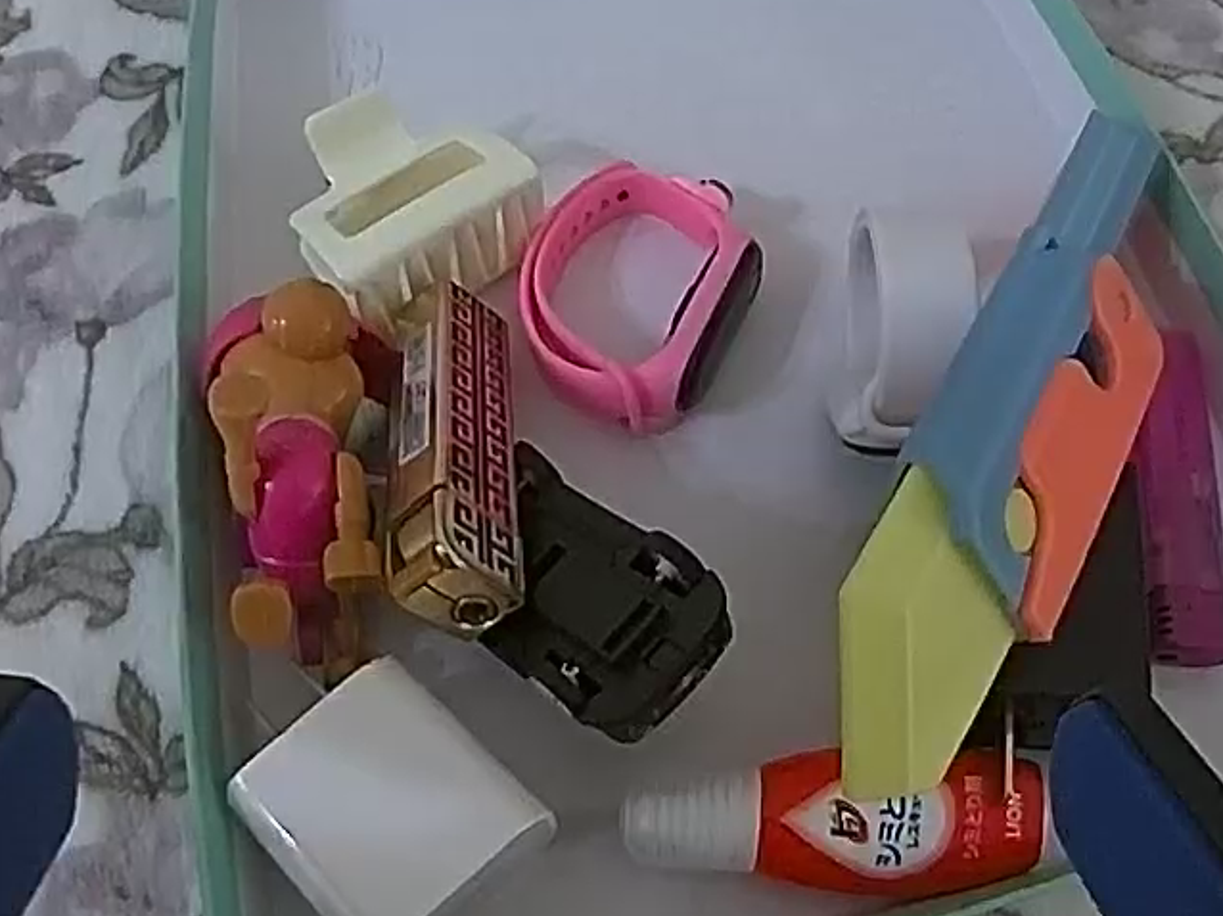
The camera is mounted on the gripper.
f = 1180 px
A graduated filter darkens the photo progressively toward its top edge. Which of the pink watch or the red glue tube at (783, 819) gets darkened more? the pink watch
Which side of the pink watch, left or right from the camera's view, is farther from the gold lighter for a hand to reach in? right
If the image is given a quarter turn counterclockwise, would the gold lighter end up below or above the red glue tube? below
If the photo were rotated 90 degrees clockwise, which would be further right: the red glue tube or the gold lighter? the gold lighter
